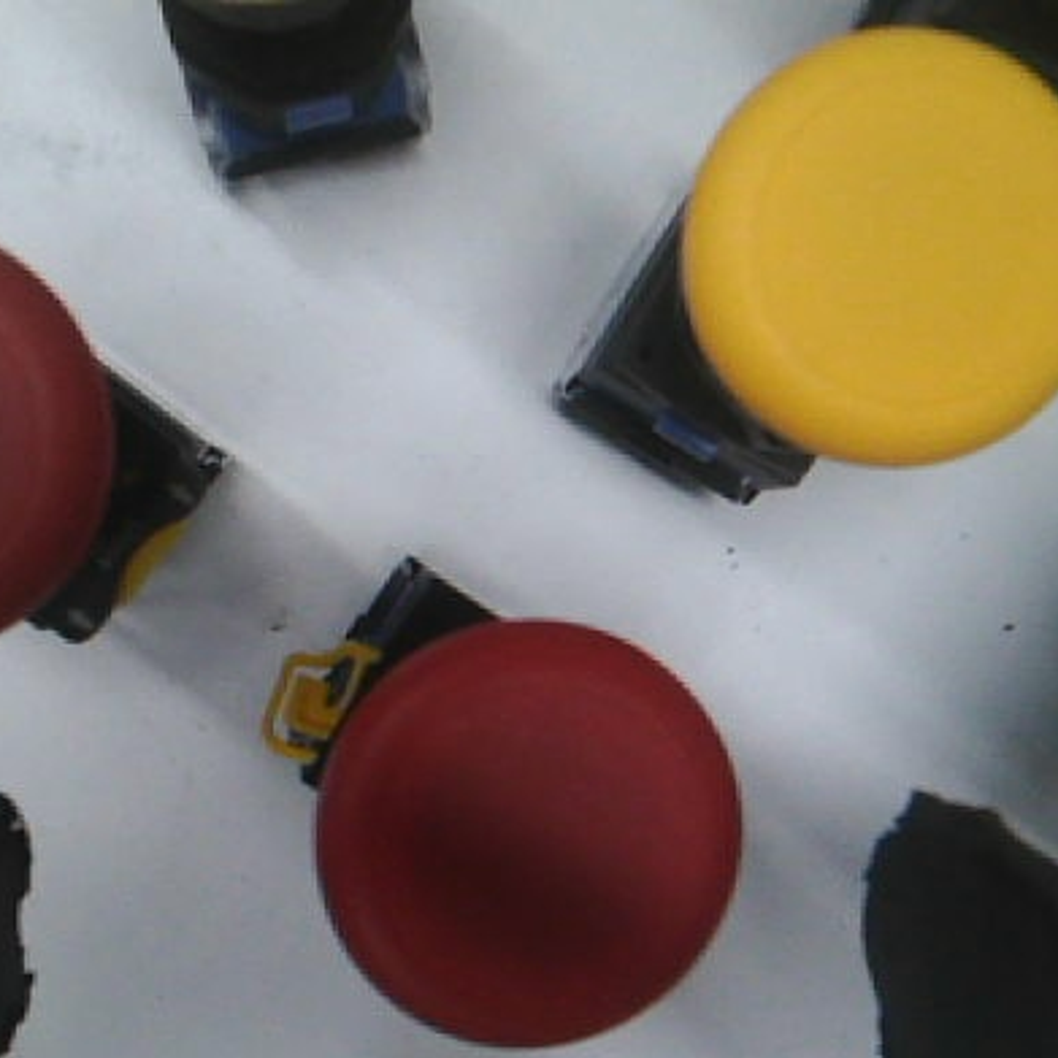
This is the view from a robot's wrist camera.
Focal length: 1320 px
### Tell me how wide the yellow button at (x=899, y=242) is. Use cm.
About 3.8 centimetres, judging by the image.

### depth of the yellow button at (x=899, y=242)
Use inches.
I'd estimate 4.6 inches.

